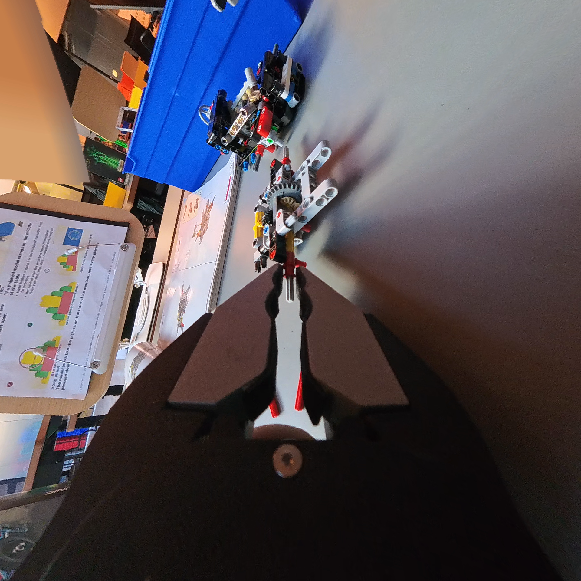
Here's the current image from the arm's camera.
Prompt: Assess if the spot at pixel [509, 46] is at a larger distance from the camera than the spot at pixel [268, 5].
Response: no

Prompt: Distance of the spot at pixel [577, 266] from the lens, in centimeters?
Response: 7.3

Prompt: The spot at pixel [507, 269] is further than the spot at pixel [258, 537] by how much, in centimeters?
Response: 4.5

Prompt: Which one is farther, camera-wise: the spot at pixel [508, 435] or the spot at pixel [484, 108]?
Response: spot at pixel [484, 108]

